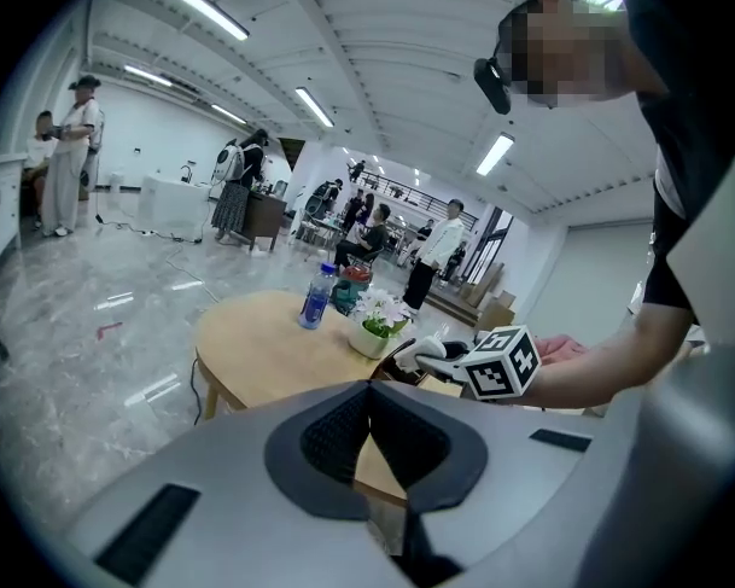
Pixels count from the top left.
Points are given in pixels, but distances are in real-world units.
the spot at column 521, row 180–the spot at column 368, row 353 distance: 390 cm.
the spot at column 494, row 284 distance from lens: 388 cm.
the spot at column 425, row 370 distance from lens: 32 cm.
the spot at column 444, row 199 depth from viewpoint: 451 cm.
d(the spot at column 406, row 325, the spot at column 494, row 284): 443 cm.
